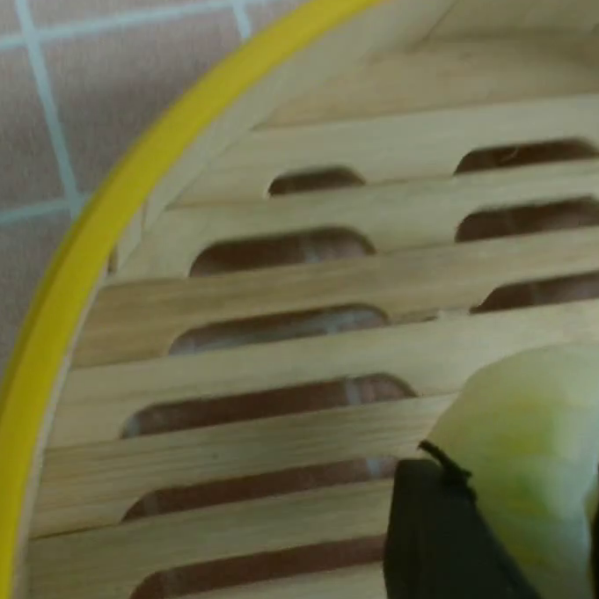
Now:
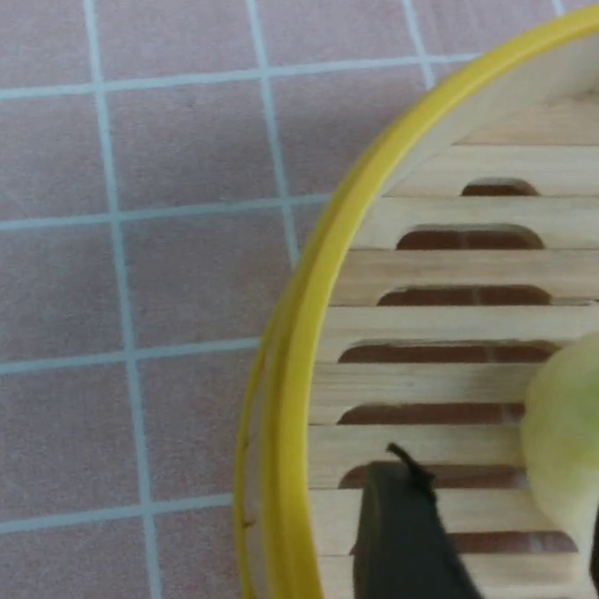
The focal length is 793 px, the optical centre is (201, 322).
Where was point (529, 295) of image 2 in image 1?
[360, 315]
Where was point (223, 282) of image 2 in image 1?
out of view
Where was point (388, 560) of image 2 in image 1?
on the gripper
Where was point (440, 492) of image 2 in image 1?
[259, 590]
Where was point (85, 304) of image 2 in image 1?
out of view
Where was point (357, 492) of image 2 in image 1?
out of view
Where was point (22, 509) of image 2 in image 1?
out of view
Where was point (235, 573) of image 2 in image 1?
out of view
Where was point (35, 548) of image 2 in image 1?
out of view
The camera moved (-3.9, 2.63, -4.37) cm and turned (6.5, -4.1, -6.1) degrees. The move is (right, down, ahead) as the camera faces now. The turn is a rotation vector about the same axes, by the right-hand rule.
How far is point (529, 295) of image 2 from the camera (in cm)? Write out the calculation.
In image 1: (360, 315)
Lens distortion: small
With the camera's turn undone = (360, 315) rotated by (-6.5, 4.1, 6.1) degrees = (416, 426)
Parallax in y = 426 - 295 = 131 px
Pixels from centre = 426 - 322 = 104 px
Depth = (focal length * move down - pixels from centre * move ahead) / parallax = (793 * 2.63 - 104 * (-4.37)) / 131 = (2085.59 - (-454.48)) / 131 = 2540.07 / 131 = 19.4 cm
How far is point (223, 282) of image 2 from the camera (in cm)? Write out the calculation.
In image 1: out of view, so can't triangulate
Estimated depth ≈ 21.9 cm
